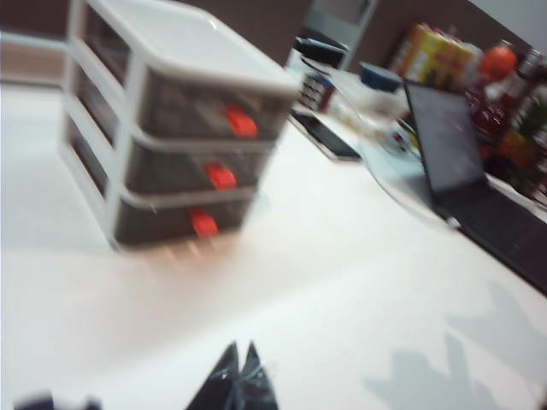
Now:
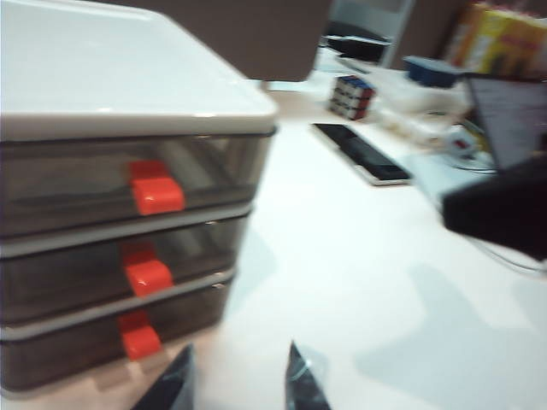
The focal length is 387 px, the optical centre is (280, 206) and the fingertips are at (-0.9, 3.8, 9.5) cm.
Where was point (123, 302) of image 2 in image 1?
[201, 195]
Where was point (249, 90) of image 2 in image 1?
[280, 71]
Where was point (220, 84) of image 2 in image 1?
[262, 65]
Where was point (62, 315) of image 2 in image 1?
[169, 195]
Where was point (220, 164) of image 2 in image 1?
[256, 119]
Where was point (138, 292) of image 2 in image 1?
[216, 186]
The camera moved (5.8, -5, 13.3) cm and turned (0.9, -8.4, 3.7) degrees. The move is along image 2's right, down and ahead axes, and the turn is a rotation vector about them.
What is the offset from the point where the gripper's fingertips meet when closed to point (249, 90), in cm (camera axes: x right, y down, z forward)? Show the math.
In image 1: (280, 71)
Lens distortion: small
Corrected for the turn = (280, 71) rotated by (-0.9, 8.4, -3.7) degrees = (328, 75)
Parallax in x = 328 - 249 = 79 px
Pixels from centre = 328 - 280 = 48 px
Depth = (focal length × move right - pixels from centre × move ahead) / parallax = (387 × 5.8 - 48 × 13.3) / 79 = (2244.6 - 638.4) / 79 = 1606.2 / 79 = 20.3 cm
Right of the camera = (x - centre x) × depth / focal length = (249 - 280) × 20.3 / 387 = -1.6 cm
Down from the camera = (y - centre y) × depth / focal length = (90 - 206) × 20.3 / 387 = -6.1 cm
From the fingertips = (right, down, depth) - fingertips = (-1.6, -6.1, 20.3) - (-0.9, 3.8, 9.5) = (-0.7, -9.9, 10.8) cm
Would the fingertips close on that exact spot? no
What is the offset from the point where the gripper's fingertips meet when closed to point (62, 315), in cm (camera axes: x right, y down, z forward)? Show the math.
In image 1: (169, 195)
Lens distortion: small
Corrected for the turn = (169, 195) rotated by (-0.9, 8.4, -3.7) degrees = (228, 206)
Parallax in x = 228 - 62 = 166 px
Pixels from centre = 228 - 280 = -52 px
Depth = (focal length × move right - pixels from centre × move ahead) / parallax = (387 × 5.8 - (-52) × 13.3) / 166 = (2244.6 - (-691.6)) / 166 = 2936.2 / 166 = 17.7 cm
Right of the camera = (x - centre x) × depth / focal length = (62 - 280) × 17.7 / 387 = -10.0 cm
Down from the camera = (y - centre y) × depth / focal length = (315 - 206) × 17.7 / 387 = 5.0 cm
From the fingertips = (right, down, depth) - fingertips = (-10.0, 5.0, 17.7) - (-0.9, 3.8, 9.5) = (-9.1, 1.2, 8.2) cm
Would the fingertips close on that exact spot? no
